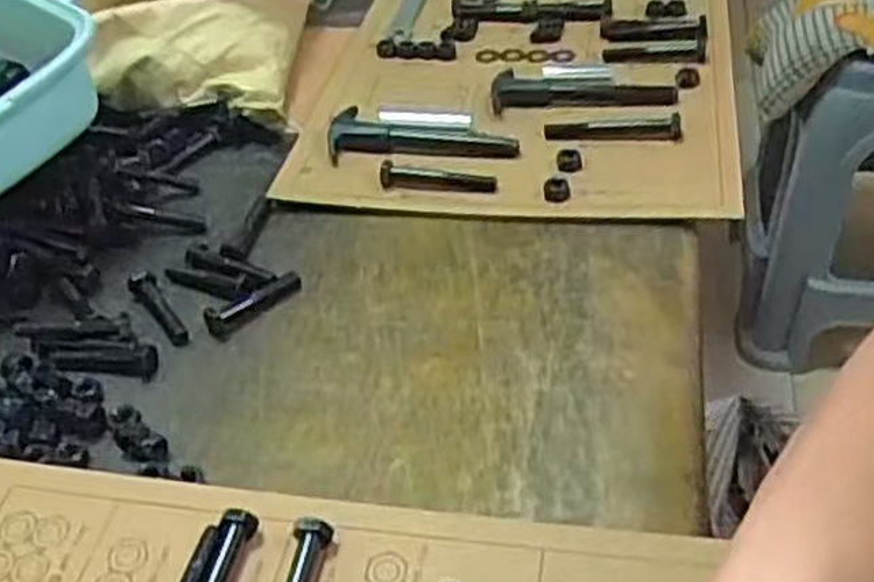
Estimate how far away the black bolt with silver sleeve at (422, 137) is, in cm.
65.0
